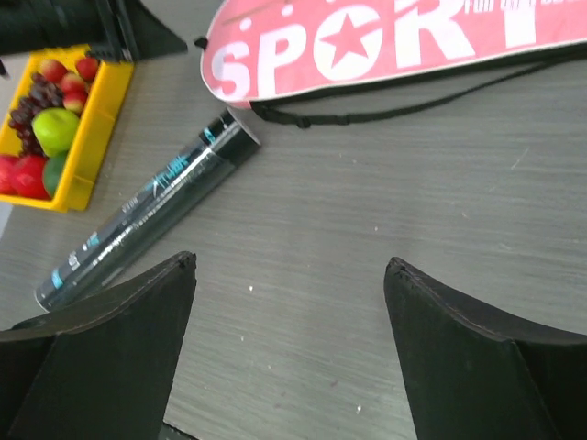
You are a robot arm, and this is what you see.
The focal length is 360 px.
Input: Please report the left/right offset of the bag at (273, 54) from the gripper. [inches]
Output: left by 1.1
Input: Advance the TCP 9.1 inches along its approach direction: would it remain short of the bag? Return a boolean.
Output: true
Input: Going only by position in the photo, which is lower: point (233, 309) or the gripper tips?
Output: point (233, 309)
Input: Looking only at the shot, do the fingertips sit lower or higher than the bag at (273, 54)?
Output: lower
